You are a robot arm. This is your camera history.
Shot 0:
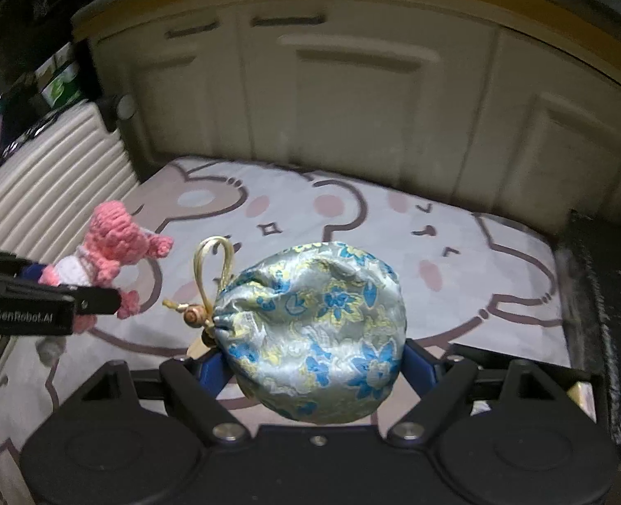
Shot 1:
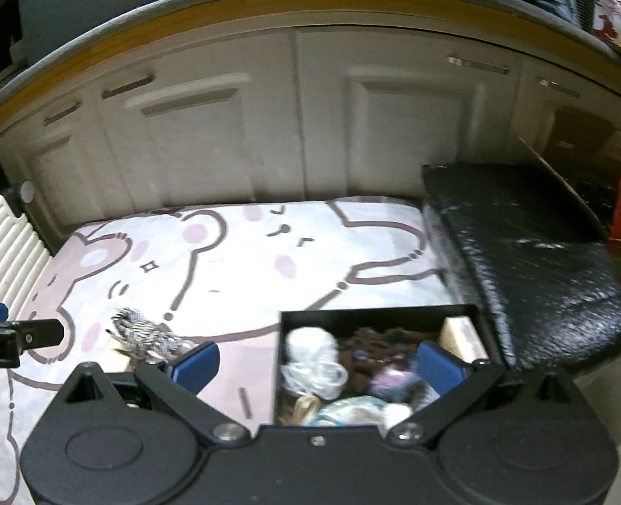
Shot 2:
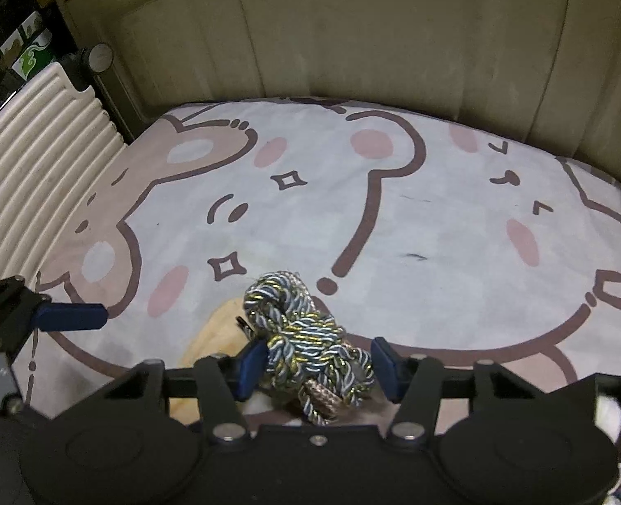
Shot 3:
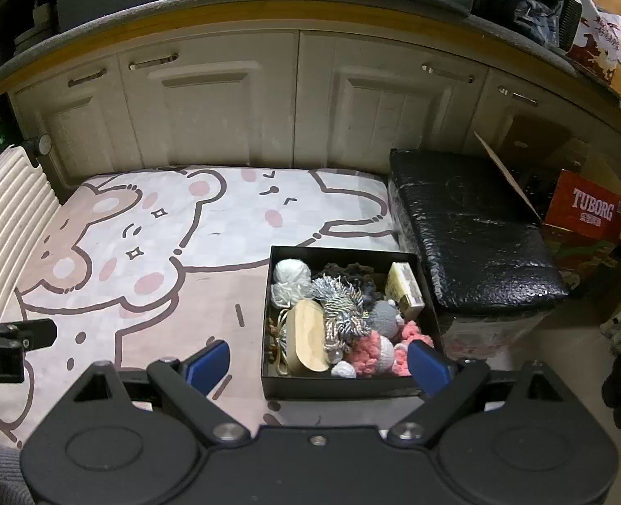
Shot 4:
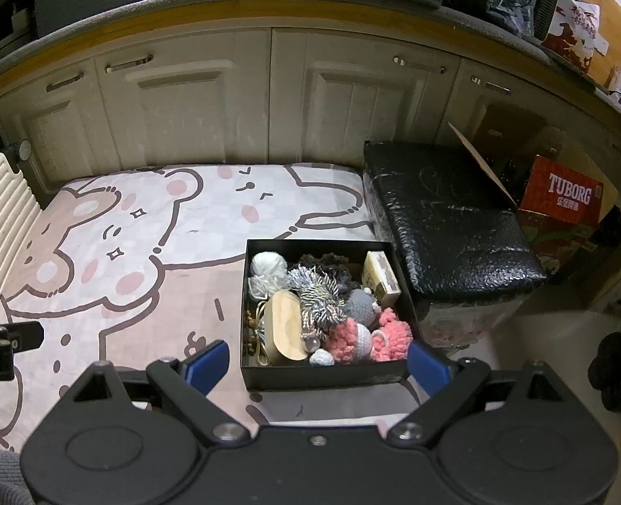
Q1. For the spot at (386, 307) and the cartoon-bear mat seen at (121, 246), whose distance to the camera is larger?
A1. The cartoon-bear mat seen at (121, 246).

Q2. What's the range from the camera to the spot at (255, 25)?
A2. About 40.1 cm.

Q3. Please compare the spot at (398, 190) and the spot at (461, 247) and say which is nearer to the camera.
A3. The spot at (461, 247).

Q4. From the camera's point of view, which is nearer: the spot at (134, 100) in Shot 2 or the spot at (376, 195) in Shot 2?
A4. The spot at (376, 195) in Shot 2.

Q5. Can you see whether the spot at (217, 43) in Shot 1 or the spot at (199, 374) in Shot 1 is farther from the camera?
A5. The spot at (217, 43) in Shot 1.

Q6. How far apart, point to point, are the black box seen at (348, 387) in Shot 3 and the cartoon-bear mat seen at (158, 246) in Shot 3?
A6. About 37.4 cm.

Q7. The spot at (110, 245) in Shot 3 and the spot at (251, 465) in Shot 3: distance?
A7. About 55.0 cm.

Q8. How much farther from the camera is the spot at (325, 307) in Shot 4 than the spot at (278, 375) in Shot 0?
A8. 21.5 cm.

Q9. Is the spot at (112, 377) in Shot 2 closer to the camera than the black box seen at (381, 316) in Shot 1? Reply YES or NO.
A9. YES.

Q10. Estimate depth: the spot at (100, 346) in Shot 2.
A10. About 21.2 cm.

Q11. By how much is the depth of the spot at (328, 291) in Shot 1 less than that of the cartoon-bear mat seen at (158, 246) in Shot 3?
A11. 8.8 cm.

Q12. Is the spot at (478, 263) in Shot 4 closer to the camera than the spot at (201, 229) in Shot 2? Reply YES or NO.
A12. NO.

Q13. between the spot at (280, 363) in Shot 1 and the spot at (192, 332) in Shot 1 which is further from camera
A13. The spot at (192, 332) in Shot 1.

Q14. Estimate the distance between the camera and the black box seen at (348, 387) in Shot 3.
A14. About 29.5 cm.

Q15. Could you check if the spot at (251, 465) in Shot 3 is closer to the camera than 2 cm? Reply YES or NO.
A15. NO.

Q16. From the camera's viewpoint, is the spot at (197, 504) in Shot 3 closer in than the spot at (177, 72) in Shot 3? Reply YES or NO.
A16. YES.

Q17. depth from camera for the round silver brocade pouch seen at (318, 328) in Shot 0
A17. About 12.1 cm.

